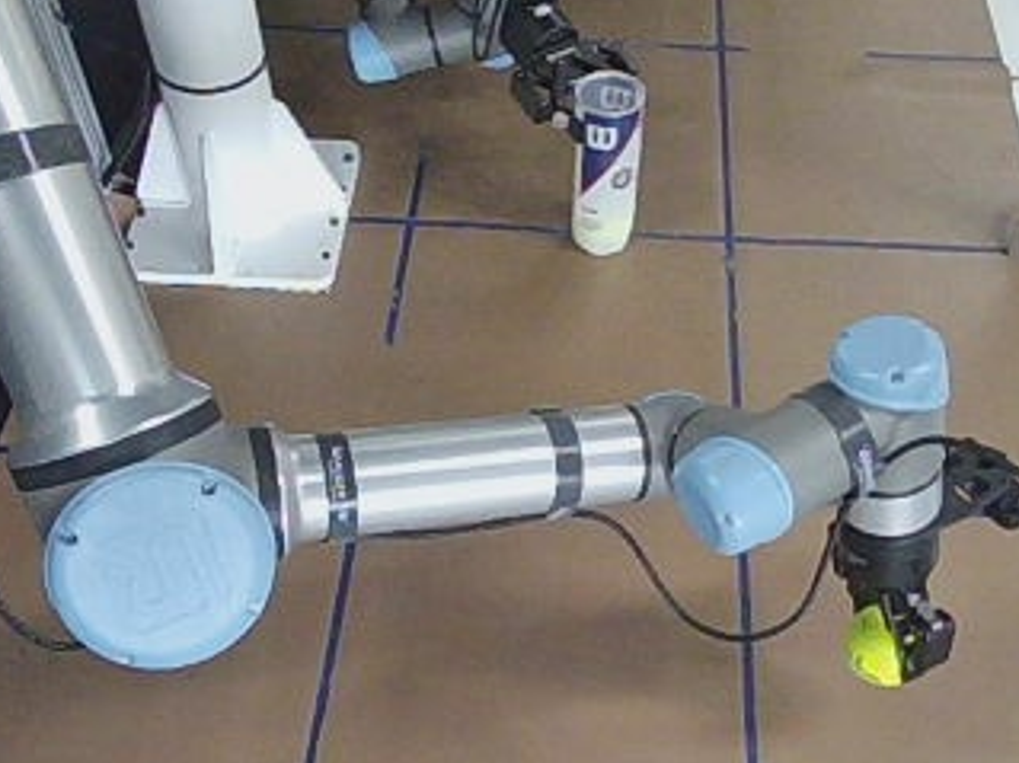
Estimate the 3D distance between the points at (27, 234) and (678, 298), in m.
0.94
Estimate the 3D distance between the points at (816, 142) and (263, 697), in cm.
104.1
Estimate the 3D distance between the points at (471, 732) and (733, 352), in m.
0.55
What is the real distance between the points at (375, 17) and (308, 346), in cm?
44.6
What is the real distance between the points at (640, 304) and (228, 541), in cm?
87.5
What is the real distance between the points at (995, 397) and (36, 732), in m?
1.06
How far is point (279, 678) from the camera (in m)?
1.12
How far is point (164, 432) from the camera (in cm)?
61.1
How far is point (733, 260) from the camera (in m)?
1.45
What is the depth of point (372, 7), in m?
1.48
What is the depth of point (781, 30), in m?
1.72
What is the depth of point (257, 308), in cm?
139.7
